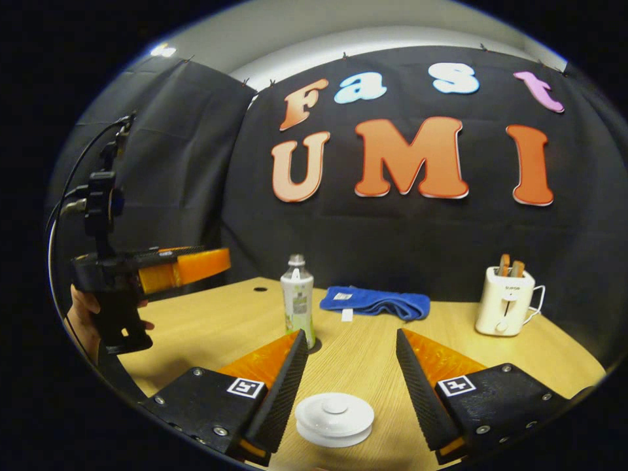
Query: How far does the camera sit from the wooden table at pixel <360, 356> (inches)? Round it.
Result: 13
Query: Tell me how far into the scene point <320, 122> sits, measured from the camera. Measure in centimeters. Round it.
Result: 78
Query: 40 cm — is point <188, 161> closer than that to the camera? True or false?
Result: False.
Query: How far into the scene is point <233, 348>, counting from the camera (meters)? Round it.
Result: 0.37
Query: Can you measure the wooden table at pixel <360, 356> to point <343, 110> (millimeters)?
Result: 931
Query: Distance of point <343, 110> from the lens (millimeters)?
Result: 709
